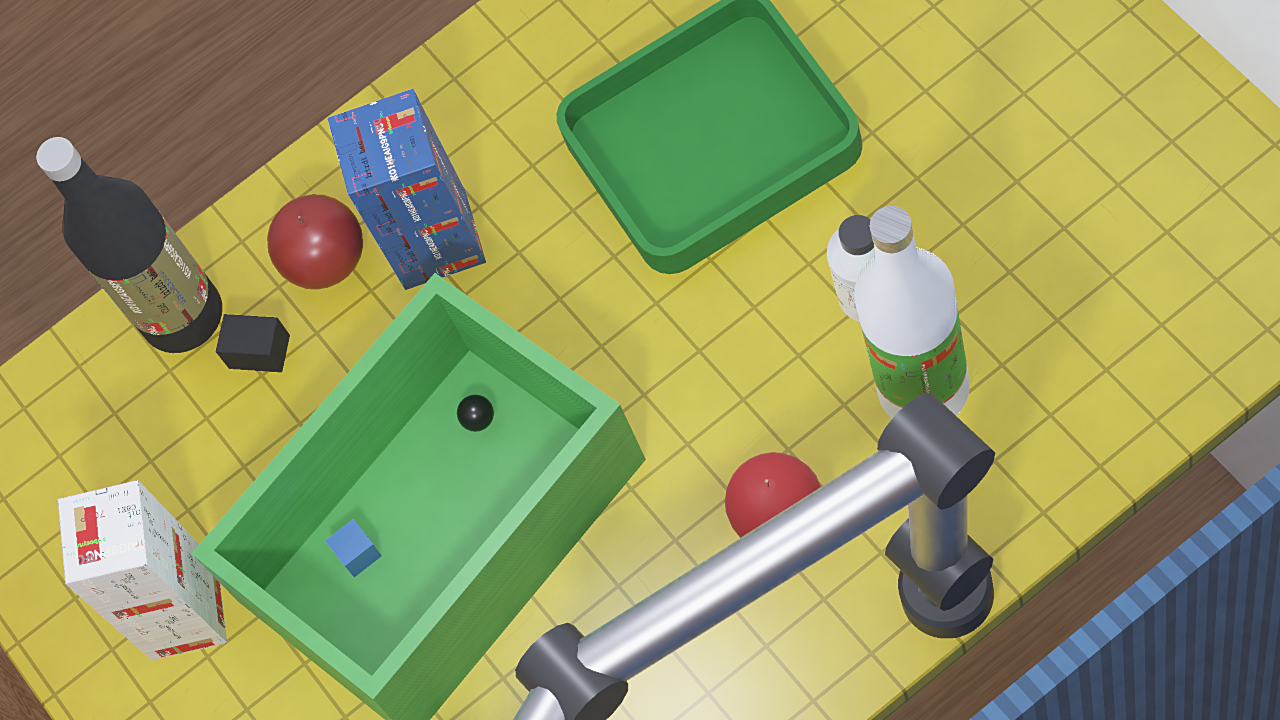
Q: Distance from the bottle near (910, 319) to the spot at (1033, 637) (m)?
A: 1.1 meters
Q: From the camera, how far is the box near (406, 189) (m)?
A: 2.2 meters
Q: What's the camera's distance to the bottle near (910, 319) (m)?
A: 2.0 meters
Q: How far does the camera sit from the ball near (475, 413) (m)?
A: 2.3 meters
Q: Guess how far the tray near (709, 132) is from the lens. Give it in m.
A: 2.4 meters
